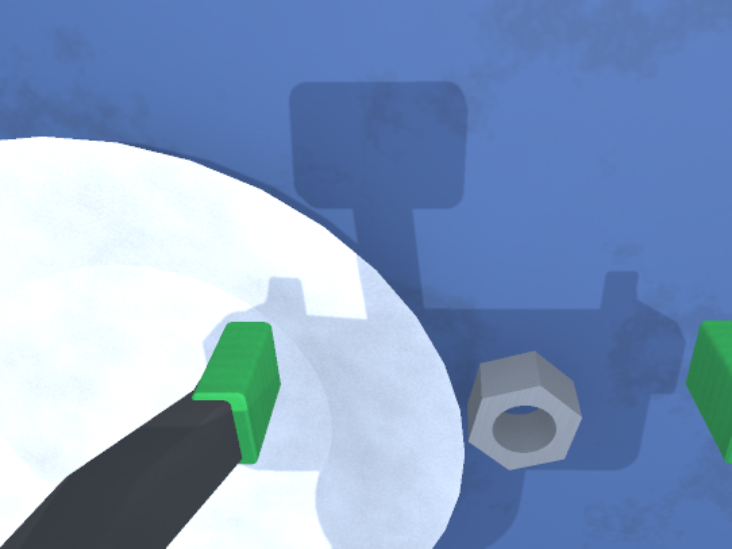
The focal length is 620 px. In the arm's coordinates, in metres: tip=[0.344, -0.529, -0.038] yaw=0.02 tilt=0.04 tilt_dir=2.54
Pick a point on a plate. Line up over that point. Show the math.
Plate: pixel (149, 319)
Spot straight below the gripper: (475, 221)
Offset right in the image ≈ -0.104 m
Offset up in the image ≈ -0.034 m
Image right, in the arm's axes = (cos(yaw), sin(yaw)) = (cos(0.02), sin(0.02)) = (1.000, 0.020)
Image up, in the arm's axes = (-sin(yaw), cos(yaw)) = (-0.020, 1.000)
Move = offset right × image right + offset up × image up = -0.104 × (1.000, 0.020) + (-0.034) × (-0.020, 1.000) = (-0.103, -0.036) m
Target = tip + move = (0.344, -0.529) + (-0.103, -0.036) = (0.241, -0.565) m
Length of the move = √((-0.103)² + (-0.036)²) = 0.109 m
Lined up to begin with (within 0.02 m)? 0.109 ≥ 0.02, so no
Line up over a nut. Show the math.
Nut: pixel (526, 429)
Spot straight below the gripper: (475, 221)
Offset right in the image ≈ 0.019 m
Offset up in the image ≈ -0.074 m
Image right, in the arm's axes = (cos(yaw), sin(yaw)) = (cos(0.02), sin(0.02)) = (1.000, 0.020)
Image up, in the arm's axes = (-sin(yaw), cos(yaw)) = (-0.020, 1.000)
Move = offset right × image right + offset up × image up = 0.019 × (1.000, 0.020) + (-0.074) × (-0.020, 1.000) = (0.020, -0.074) m
Target = tip + move = (0.344, -0.529) + (0.020, -0.074) = (0.364, -0.603) m
Length of the move = √(0.020² + (-0.074)²) = 0.077 m
Lined up to begin with (within 0.02 m)? 0.077 ≥ 0.02, so no
